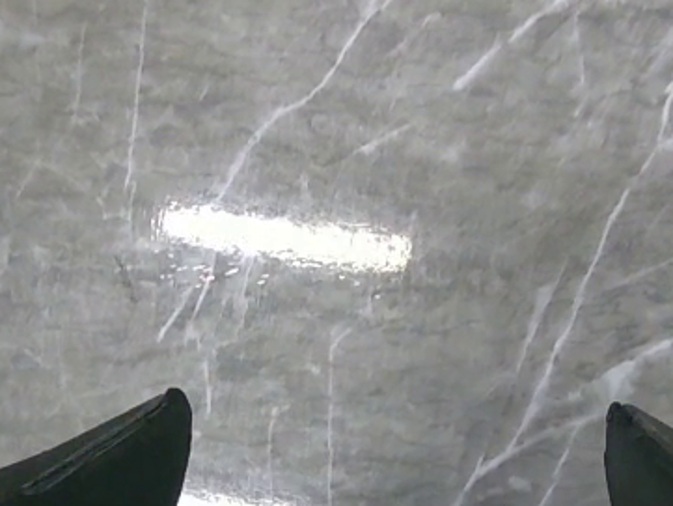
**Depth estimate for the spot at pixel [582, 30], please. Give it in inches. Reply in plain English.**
Close to 11.3 in.

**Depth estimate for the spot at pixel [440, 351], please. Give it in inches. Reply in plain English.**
Close to 11.0 in.

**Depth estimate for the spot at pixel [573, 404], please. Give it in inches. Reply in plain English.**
Close to 10.7 in.

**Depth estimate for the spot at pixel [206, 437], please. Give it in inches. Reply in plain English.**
Close to 11.1 in.

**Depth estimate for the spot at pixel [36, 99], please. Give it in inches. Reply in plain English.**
Close to 11.8 in.

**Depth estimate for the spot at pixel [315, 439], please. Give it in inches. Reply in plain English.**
Close to 11.0 in.

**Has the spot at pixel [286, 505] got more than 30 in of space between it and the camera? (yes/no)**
no

